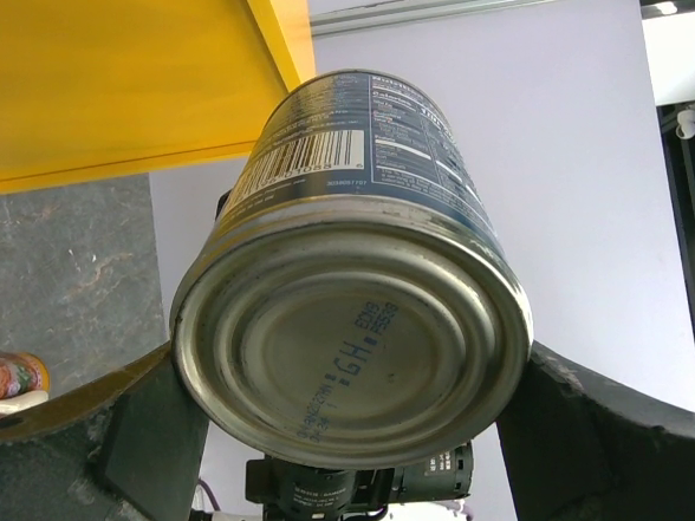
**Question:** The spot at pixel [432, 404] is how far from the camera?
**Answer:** about 113 mm

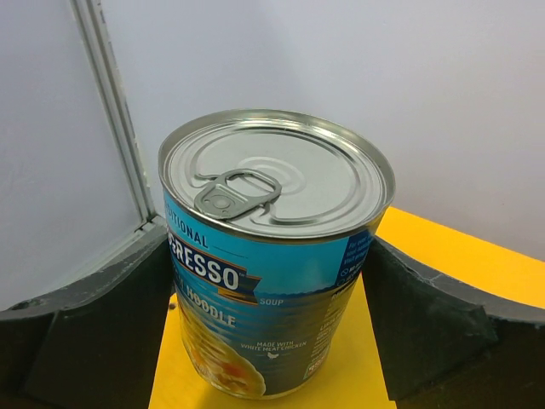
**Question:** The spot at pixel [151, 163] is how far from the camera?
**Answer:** about 709 mm

